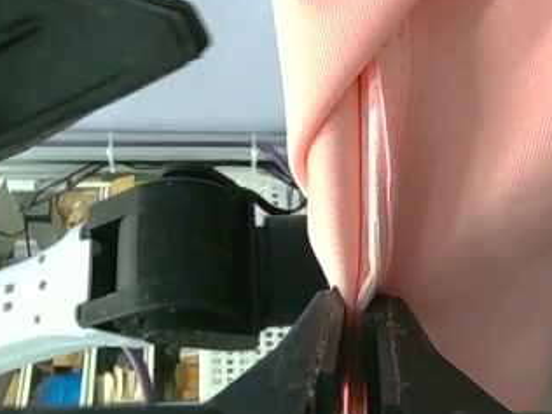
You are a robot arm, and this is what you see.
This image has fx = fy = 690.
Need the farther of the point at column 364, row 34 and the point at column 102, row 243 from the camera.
point at column 102, row 243
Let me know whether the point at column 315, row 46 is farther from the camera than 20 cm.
No
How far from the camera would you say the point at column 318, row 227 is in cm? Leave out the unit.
14
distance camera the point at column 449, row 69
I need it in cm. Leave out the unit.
12
